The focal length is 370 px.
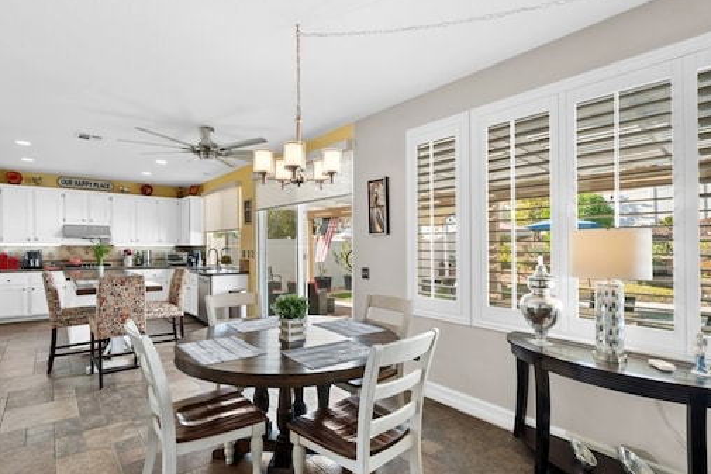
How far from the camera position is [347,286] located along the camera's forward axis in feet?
14.1

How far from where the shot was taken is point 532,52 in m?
2.67

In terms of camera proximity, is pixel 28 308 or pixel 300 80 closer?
pixel 300 80

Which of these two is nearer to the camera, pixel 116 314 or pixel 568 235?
pixel 568 235

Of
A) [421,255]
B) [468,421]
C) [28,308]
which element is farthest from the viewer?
[28,308]

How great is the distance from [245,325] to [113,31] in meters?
2.01

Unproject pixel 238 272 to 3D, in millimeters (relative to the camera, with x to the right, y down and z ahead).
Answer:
(-1906, 575, 5896)

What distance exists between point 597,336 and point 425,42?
2057 millimetres

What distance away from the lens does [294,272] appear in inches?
195

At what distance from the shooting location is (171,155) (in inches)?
201

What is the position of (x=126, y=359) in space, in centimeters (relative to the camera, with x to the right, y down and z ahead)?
(-261, 139, 403)

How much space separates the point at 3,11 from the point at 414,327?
355 cm

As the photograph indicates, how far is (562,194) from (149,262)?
7517mm

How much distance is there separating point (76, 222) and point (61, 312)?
12.0 ft

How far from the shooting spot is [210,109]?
3552mm

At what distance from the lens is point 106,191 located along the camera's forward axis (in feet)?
22.6

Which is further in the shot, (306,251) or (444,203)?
(306,251)

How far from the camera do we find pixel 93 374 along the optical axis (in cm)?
355

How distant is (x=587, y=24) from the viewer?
7.83 feet

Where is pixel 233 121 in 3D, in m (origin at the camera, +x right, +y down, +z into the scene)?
(-1.32, -1.23, 3.95)

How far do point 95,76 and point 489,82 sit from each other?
9.98ft

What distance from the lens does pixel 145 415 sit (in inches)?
108

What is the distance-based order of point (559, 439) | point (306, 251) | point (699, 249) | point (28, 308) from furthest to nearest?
point (28, 308) > point (306, 251) > point (559, 439) > point (699, 249)
